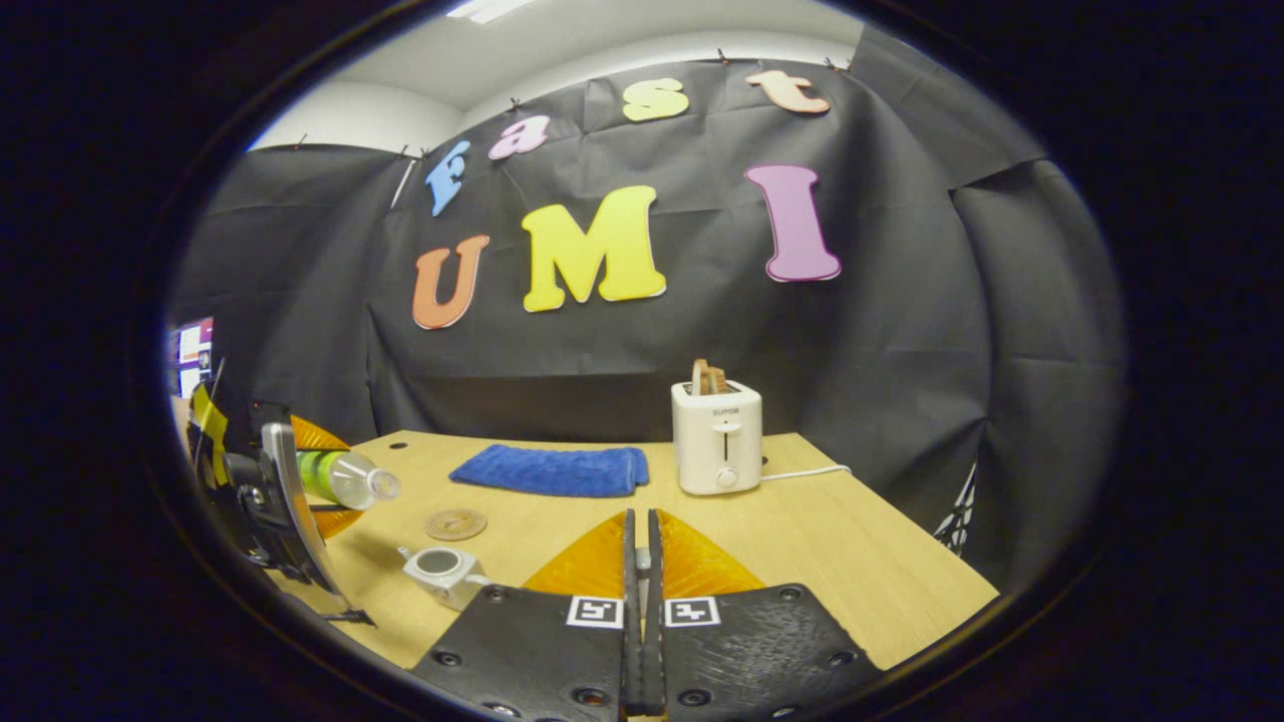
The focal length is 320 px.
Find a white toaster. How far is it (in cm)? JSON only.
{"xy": [715, 417], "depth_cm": 41.9}
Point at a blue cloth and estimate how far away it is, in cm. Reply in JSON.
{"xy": [604, 472], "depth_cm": 51.4}
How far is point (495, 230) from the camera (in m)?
0.759
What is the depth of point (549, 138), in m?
0.714
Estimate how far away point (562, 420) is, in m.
0.729
